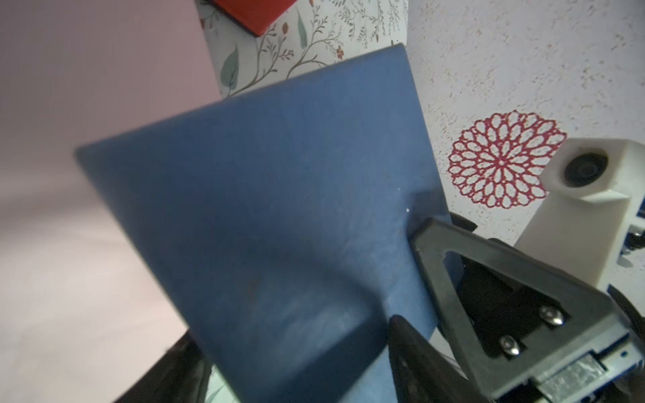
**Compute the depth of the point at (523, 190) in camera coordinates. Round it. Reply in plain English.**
The z-distance from the camera to the point at (523, 190) is 16 inches.

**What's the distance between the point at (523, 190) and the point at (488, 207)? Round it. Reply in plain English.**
distance from the point at (523, 190) to the point at (488, 207) is roughly 2 inches

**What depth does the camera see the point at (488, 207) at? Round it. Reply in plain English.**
Seen from the camera, the point at (488, 207) lies at a depth of 18 inches.

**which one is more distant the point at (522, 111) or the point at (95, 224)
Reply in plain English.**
Of the point at (522, 111) and the point at (95, 224), the camera is farther from the point at (522, 111).

